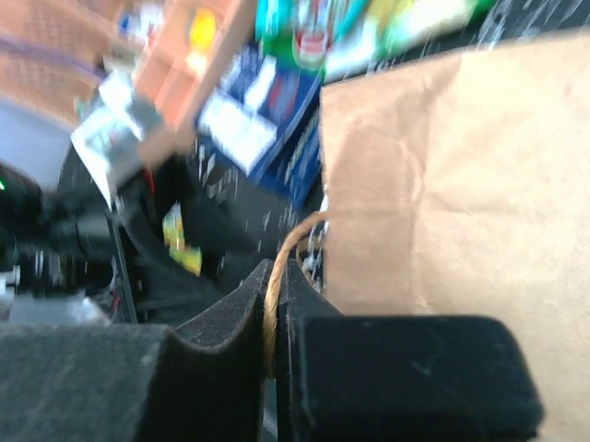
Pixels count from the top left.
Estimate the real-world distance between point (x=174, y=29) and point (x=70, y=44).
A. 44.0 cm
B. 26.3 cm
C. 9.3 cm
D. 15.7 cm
B. 26.3 cm
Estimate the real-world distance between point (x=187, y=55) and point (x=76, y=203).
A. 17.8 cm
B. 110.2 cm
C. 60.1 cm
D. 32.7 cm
D. 32.7 cm
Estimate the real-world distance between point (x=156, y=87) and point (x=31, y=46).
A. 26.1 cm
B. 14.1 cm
A. 26.1 cm
